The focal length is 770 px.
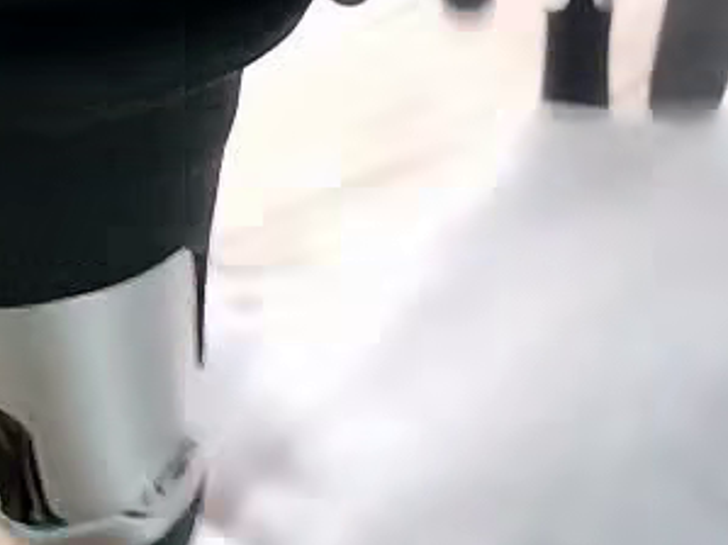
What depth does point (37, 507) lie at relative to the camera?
11.1 cm

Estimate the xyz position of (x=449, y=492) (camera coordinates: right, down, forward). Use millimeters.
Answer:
(21, 53, 191)

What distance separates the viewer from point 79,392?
0.327 feet

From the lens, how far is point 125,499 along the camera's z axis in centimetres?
11.4

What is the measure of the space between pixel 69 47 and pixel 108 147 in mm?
11

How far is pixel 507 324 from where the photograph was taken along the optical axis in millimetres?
212

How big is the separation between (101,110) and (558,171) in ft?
0.601

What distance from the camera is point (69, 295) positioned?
8.7cm

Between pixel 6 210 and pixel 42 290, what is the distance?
1.2 cm

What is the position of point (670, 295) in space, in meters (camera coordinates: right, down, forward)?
(0.083, 0.007, 0.202)

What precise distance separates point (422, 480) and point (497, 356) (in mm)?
37

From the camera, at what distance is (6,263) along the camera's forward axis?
7.7 centimetres

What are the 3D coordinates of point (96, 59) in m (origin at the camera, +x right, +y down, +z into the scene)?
(-0.021, -0.017, 0.063)

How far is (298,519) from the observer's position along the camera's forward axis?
196 mm

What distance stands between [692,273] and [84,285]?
16.9 centimetres

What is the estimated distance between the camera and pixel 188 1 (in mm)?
64

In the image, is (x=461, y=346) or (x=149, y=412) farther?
(x=461, y=346)

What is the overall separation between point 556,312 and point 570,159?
0.167ft

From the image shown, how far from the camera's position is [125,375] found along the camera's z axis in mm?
101
